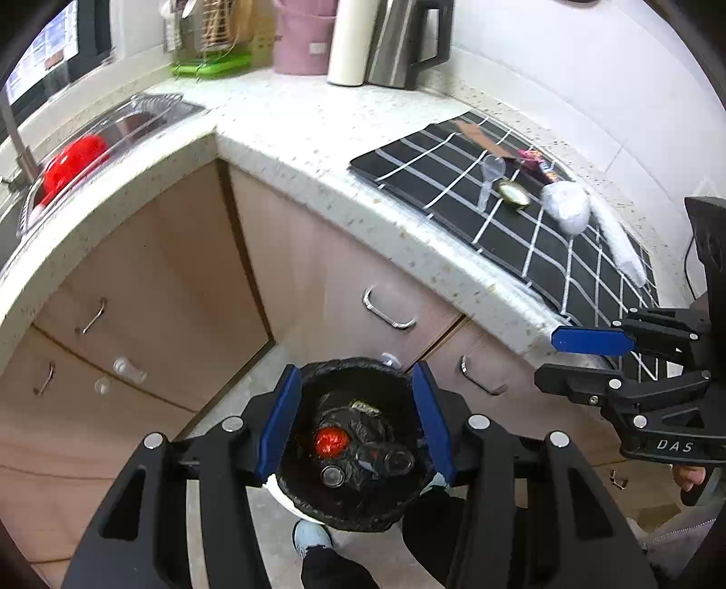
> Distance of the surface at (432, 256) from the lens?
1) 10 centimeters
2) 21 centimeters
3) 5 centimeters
2
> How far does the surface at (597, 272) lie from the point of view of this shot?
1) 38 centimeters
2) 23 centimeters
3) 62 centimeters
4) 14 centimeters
2
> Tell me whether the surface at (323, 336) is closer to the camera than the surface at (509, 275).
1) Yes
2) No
2
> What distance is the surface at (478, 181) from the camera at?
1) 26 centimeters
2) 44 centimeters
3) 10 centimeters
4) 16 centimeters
1
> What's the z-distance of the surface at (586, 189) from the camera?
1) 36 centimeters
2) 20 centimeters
1
